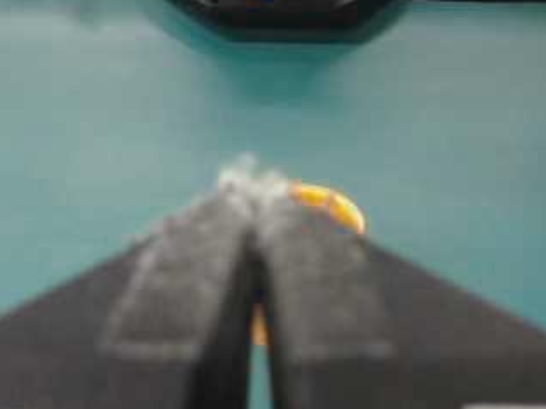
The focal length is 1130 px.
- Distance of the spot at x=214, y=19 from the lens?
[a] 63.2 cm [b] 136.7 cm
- a
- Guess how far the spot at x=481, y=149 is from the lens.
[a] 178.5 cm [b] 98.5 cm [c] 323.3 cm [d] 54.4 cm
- d
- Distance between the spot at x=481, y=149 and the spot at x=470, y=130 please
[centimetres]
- 1.8 cm
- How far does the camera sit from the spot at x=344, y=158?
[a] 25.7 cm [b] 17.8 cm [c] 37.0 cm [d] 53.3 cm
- d
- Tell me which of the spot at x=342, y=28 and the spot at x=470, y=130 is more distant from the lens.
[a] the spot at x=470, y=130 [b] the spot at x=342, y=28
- b
